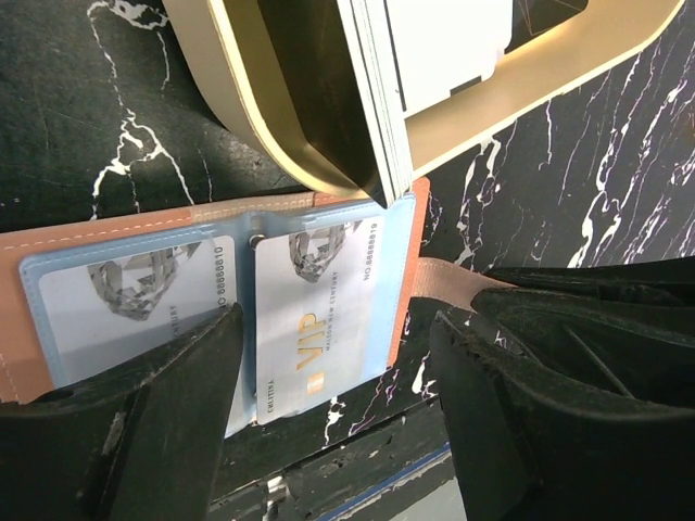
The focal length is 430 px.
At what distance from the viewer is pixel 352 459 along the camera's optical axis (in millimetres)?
266

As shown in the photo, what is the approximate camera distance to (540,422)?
6.5cm

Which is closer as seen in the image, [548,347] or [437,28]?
[437,28]

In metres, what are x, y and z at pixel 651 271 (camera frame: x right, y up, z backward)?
(0.121, -0.003, -0.164)

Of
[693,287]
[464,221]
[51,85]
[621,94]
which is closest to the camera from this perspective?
[51,85]

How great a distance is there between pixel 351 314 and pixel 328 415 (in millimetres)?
76

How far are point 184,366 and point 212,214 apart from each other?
51 millimetres

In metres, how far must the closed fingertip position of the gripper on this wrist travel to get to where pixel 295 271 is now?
0.02

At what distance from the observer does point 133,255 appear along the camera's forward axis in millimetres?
122

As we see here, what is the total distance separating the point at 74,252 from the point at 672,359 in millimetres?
200

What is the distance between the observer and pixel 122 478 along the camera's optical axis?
2.65 inches

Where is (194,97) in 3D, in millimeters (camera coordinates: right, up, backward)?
(-40, 47, -118)

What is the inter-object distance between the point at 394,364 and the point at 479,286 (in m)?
0.07

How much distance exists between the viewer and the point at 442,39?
0.13 m

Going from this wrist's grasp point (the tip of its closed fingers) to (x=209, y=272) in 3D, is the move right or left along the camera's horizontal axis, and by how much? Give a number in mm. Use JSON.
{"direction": "left", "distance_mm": 40}

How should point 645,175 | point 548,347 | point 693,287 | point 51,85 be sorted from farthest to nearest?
point 645,175
point 548,347
point 693,287
point 51,85

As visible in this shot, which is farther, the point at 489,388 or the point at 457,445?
the point at 457,445

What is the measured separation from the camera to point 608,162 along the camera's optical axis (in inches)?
10.99

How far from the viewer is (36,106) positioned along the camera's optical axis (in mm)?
100

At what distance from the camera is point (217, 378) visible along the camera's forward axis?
11.8 cm

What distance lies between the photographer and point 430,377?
10.64 inches

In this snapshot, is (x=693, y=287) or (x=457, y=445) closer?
(x=457, y=445)

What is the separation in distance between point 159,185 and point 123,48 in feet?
0.12

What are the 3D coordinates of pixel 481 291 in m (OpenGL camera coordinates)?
(0.063, -0.012, -0.189)

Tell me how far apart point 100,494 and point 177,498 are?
0.094ft

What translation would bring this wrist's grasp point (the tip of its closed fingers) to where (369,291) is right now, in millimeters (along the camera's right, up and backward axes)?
(14, 7, -31)

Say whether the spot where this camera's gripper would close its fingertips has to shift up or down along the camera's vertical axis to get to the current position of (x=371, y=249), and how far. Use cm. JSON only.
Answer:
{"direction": "up", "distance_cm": 2.5}
